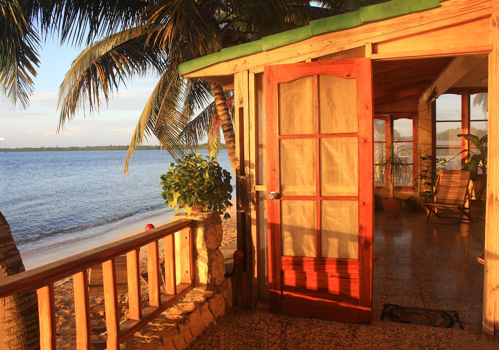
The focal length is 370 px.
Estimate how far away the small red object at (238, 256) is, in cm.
326.2
